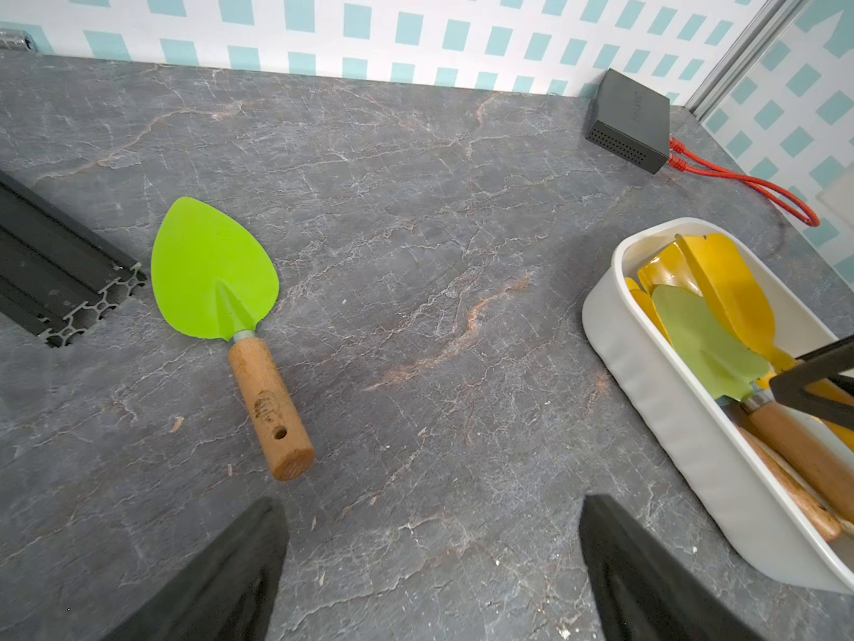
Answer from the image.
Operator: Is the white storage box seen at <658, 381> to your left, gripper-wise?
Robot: Nope.
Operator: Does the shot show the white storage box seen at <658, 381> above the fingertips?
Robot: Yep.
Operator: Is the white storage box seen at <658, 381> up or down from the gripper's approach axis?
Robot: Down.
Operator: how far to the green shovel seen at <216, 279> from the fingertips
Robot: 22.2 cm.
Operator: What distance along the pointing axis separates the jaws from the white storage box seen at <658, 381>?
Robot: 13.8 cm.
